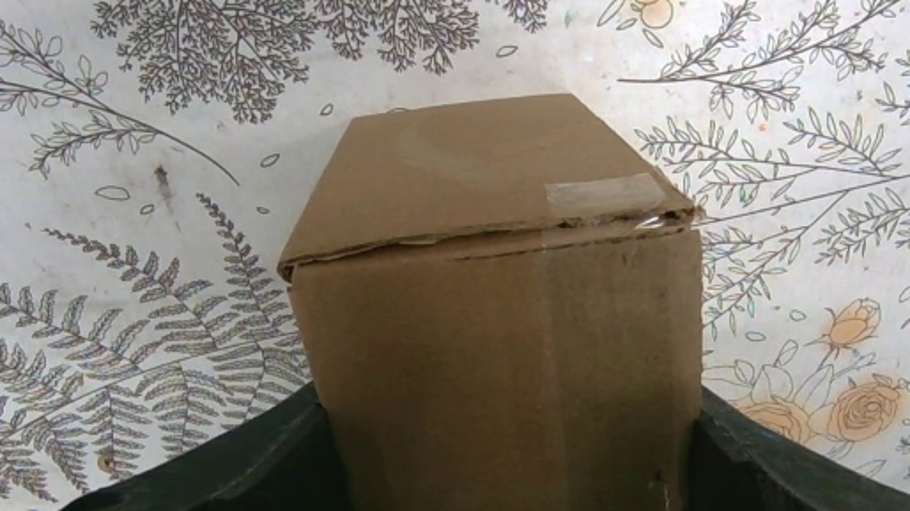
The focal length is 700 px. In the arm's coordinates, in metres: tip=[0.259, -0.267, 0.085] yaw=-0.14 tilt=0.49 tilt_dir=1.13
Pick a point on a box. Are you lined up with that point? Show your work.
Box: pixel (491, 264)
Where the gripper would land: (516, 376)
Offset right in the picture ~ -0.009 m
Offset up in the picture ~ 0.040 m
Picture right, in the arm's axes = (cos(yaw), sin(yaw)) = (cos(-0.14), sin(-0.14)) = (0.990, -0.140)
Picture up, in the arm's axes = (-sin(yaw), cos(yaw)) = (0.140, 0.990)
Move = offset right * picture right + offset up * picture up = -0.009 * (0.990, -0.140) + 0.040 * (0.140, 0.990) = (-0.003, 0.041) m
Target = tip + move = (0.259, -0.267) + (-0.003, 0.041) = (0.256, -0.226) m
Distance to move = sqrt((-0.003)**2 + 0.041**2) = 0.041 m
Lined up (within 0.02 m)? 0.041 >= 0.02, so no
